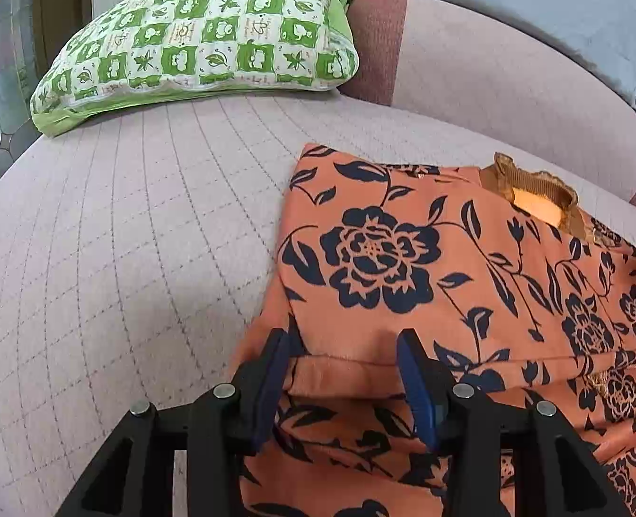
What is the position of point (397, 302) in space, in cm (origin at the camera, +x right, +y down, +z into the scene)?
(4.2, 2.3, 14.8)

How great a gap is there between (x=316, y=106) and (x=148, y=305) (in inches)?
12.52

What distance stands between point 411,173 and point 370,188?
5.5 cm

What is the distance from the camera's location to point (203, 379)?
12.7 centimetres

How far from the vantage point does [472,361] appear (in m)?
0.128

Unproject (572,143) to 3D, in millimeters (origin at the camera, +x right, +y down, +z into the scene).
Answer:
(473, -221, 358)

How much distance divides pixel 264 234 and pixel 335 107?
0.256 metres

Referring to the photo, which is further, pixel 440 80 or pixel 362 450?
pixel 440 80

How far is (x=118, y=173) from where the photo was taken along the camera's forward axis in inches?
9.09

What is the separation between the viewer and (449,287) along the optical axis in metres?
0.154

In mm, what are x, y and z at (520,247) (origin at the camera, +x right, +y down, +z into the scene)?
(151, -8, 180)

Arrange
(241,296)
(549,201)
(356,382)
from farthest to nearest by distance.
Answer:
(549,201) > (241,296) > (356,382)

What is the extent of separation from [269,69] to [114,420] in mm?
368

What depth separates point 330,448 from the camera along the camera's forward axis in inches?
3.87

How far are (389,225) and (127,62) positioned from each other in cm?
37.2

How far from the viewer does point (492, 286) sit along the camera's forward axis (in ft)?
0.515

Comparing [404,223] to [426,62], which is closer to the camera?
[404,223]

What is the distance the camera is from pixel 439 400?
0.233 ft

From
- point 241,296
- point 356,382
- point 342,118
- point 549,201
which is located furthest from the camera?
point 342,118

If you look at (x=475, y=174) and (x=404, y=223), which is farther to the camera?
(x=475, y=174)

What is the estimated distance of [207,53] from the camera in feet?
0.879

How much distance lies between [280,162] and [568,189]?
321mm

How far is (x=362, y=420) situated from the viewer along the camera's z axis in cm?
11.4
